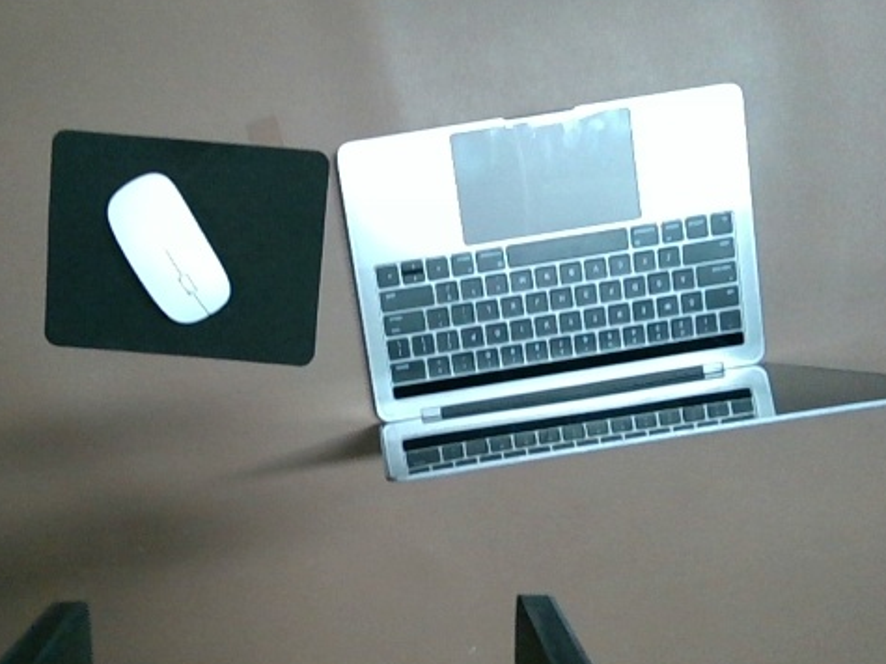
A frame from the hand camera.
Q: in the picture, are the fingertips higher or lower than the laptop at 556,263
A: lower
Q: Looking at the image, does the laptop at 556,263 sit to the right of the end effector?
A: yes
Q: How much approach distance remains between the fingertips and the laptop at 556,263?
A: 0.388 metres
